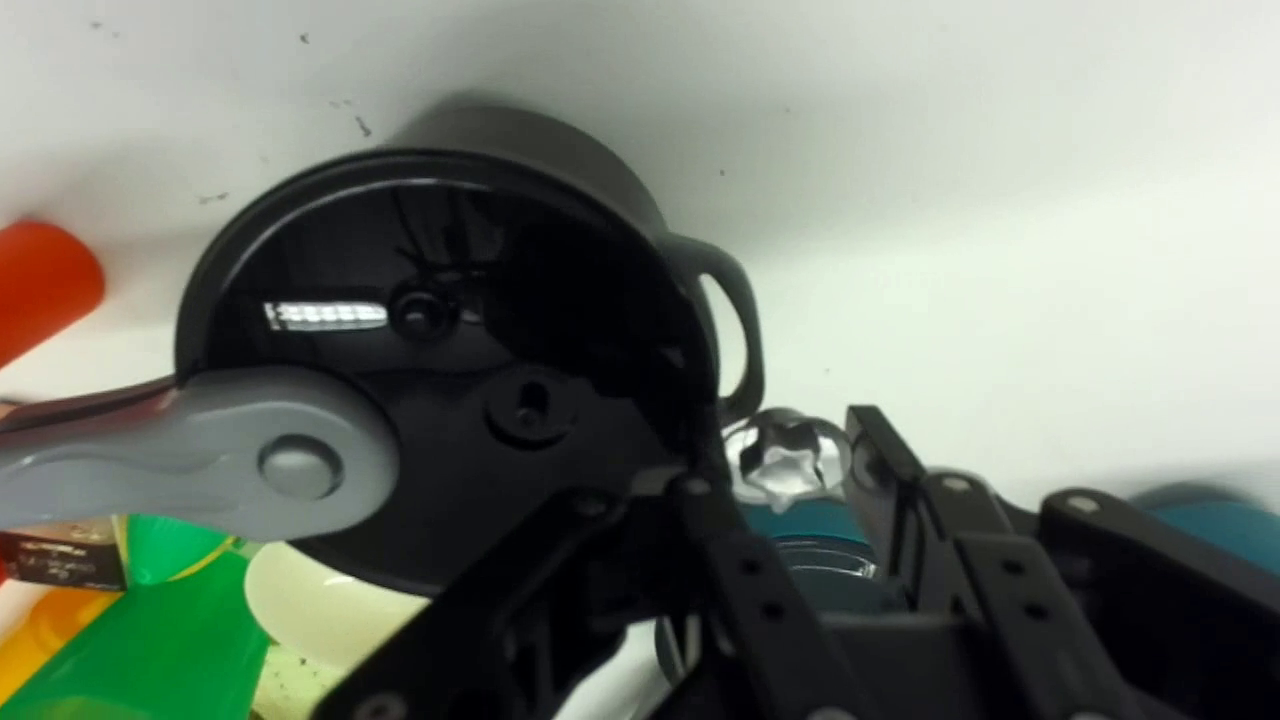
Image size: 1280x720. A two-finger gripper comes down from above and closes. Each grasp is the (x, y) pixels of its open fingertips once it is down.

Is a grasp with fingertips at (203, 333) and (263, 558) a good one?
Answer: Yes

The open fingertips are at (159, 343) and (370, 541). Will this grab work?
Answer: Yes

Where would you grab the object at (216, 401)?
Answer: [[224, 298], [313, 576]]

